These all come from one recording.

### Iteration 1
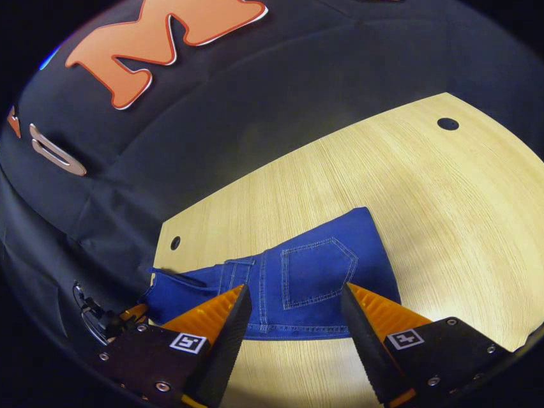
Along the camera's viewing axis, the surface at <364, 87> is 362 millimeters out.
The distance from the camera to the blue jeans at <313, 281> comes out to 293 millimeters.
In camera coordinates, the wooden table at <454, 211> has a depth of 230 millimeters.

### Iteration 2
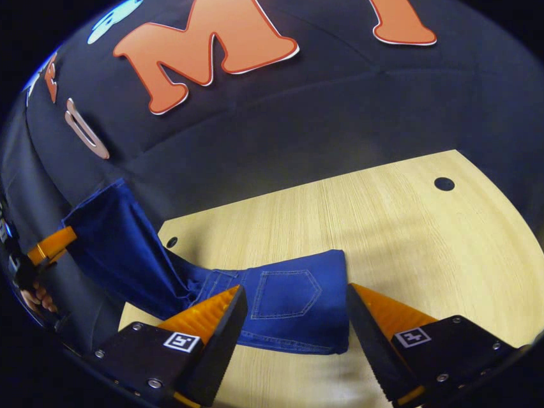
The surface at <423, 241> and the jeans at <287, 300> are 283 millimeters apart.
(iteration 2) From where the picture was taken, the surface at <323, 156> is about 505 millimeters away.
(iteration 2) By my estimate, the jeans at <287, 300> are 324 millimeters from the camera.
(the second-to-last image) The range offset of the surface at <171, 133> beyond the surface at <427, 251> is 173 millimeters.
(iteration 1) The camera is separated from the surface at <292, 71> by 319 millimeters.
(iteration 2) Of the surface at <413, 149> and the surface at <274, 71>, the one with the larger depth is the surface at <413, 149>.
